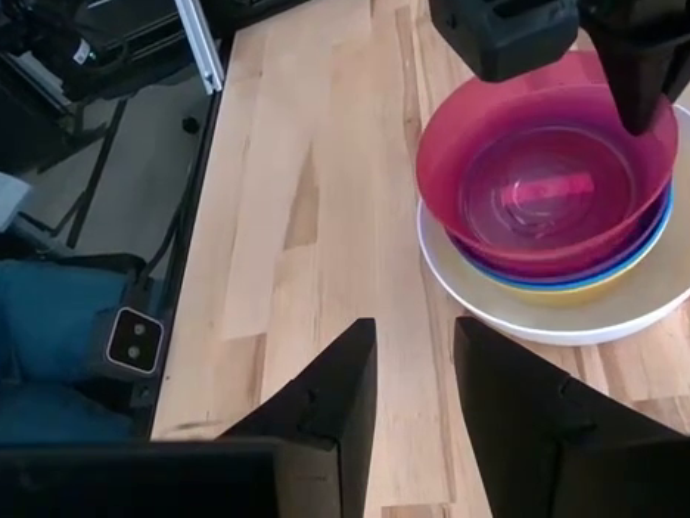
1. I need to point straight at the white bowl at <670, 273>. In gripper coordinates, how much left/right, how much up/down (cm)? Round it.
12 to the right and 3 down
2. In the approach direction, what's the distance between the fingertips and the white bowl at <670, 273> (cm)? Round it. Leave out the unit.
11
